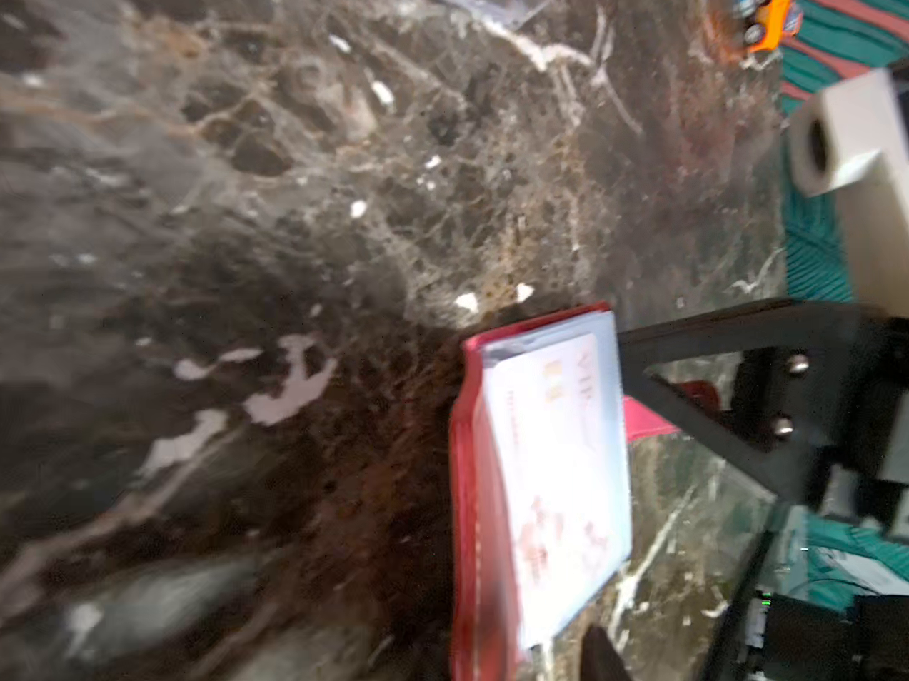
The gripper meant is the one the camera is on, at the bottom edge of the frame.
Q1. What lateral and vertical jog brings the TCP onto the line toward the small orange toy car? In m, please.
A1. 0.189 right and 0.157 up

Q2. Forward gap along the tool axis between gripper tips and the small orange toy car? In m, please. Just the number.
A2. 0.375

